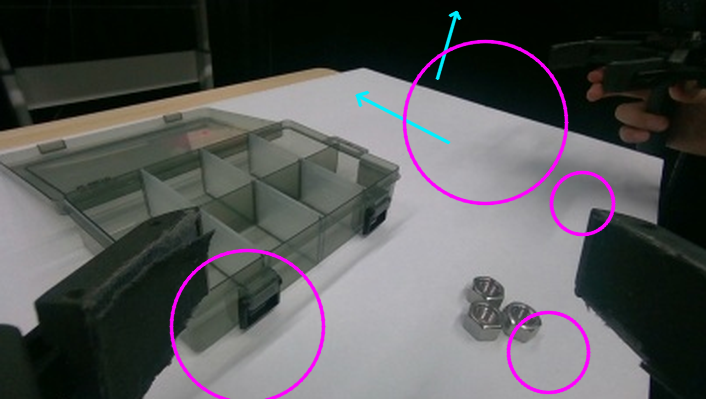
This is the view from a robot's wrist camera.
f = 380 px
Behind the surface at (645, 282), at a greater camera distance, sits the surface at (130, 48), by 171.6 cm.
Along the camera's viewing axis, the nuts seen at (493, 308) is 23.7 cm out.
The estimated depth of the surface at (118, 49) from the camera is 174.4 cm.
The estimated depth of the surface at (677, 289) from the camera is 6.6 cm.
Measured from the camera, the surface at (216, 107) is 48.4 cm away.
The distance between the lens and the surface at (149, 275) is 6.6 cm.
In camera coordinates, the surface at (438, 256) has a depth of 29.1 cm.
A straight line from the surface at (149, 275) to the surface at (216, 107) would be 45.9 cm long.
